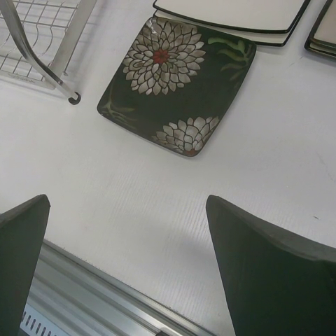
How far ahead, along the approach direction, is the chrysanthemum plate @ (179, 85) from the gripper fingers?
0.294 metres
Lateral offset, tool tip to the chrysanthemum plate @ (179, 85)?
Right 0.081 metres
